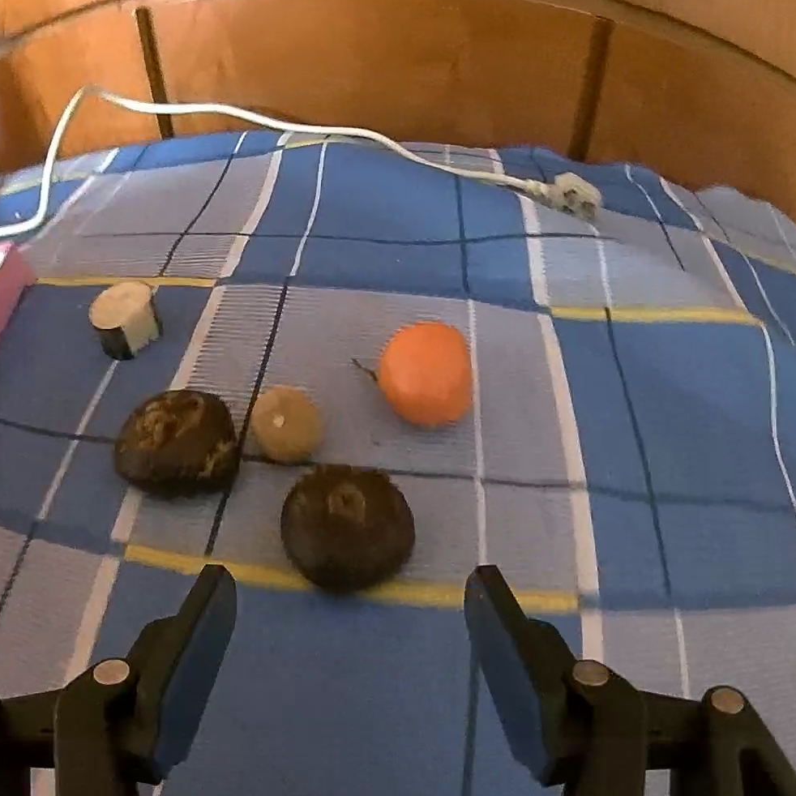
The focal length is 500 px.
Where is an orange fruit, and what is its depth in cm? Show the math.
Position in the image: (425, 367)
Endpoints: (424, 322), (424, 426)
Apparent size = 426 - 322 = 104 px
True size ≈ 3.9 cm
Distance = focal length × true size / apparent size = 500 × 3.9 / 104 = 18.8 cm
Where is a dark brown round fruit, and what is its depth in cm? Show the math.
Position in the image: (344, 520)
Endpoints: (316, 467), (375, 584)
Apparent size = √((375 - 316)² + (584 - 467)²) = 131 px
True size ≈ 4.2 cm
Distance = focal length × true size / apparent size = 500 × 4.2 / 131 = 16.0 cm
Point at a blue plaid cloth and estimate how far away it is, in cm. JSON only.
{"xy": [704, 458], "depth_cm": 18.7}
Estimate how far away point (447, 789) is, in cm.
11.9
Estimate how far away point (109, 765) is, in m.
0.052
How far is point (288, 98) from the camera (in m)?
0.360
